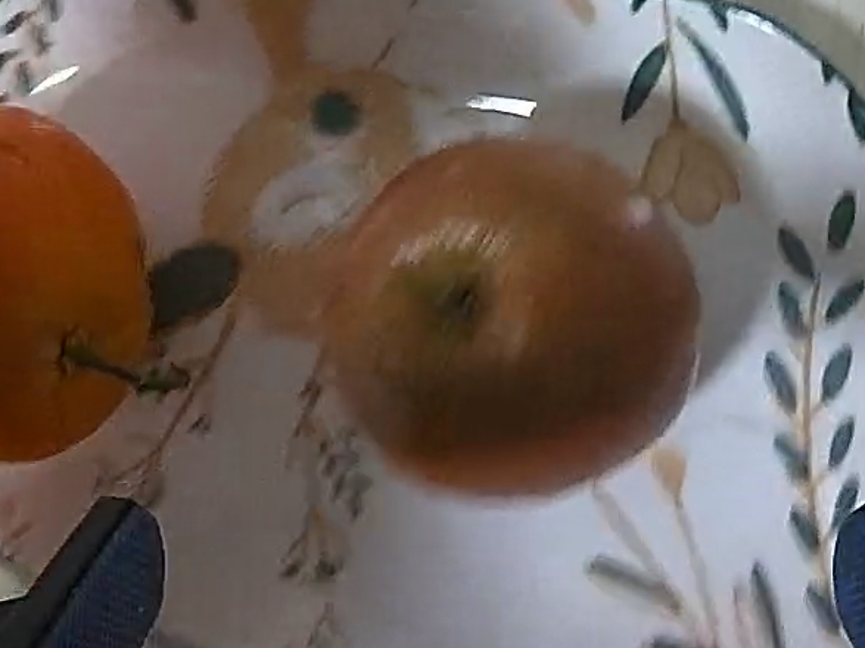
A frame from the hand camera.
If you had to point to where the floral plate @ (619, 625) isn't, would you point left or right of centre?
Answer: Left
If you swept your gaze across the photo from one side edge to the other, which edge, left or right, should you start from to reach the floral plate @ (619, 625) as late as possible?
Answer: Left
